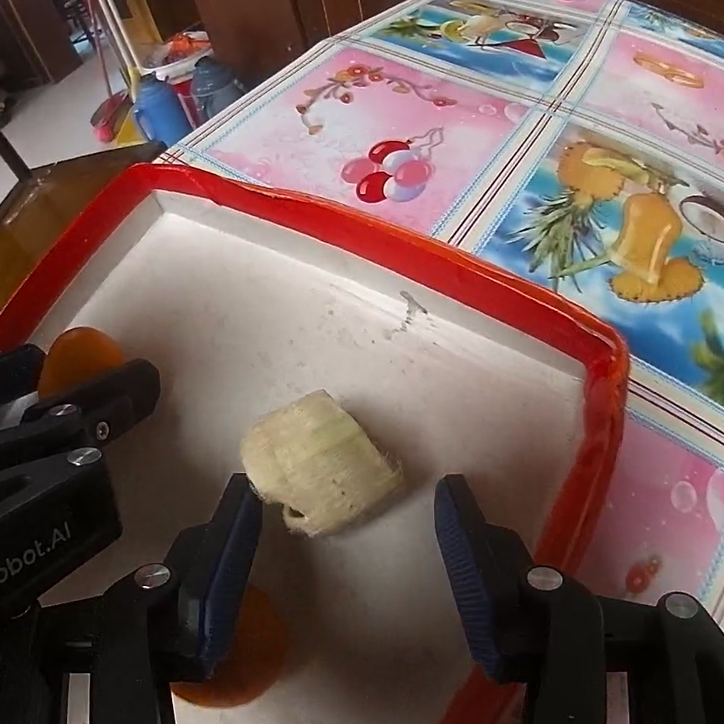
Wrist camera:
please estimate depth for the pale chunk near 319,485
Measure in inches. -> 4.1 in
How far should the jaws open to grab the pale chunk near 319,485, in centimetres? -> 3.4 cm
